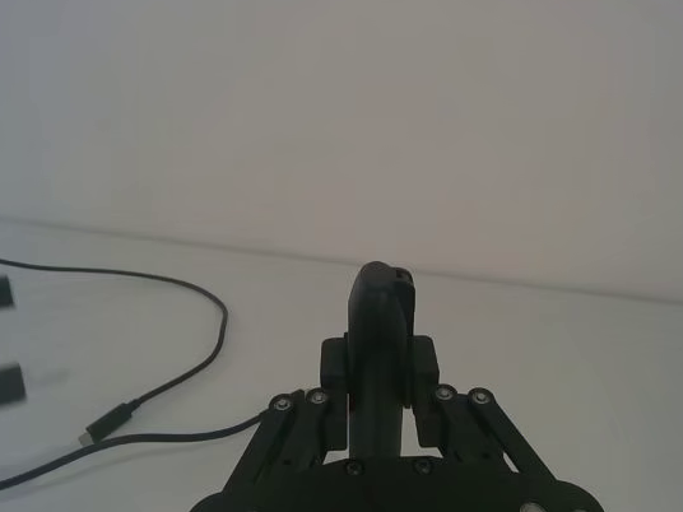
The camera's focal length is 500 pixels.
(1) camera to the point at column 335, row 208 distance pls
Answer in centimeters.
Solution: 49.9 cm
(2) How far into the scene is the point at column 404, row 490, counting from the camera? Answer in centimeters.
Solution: 10.3 cm
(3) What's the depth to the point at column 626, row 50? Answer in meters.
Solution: 0.371 m
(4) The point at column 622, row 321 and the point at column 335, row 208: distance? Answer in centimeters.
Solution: 27.0 cm
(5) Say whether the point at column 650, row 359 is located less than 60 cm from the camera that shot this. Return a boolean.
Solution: true
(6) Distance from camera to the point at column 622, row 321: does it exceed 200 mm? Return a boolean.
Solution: true
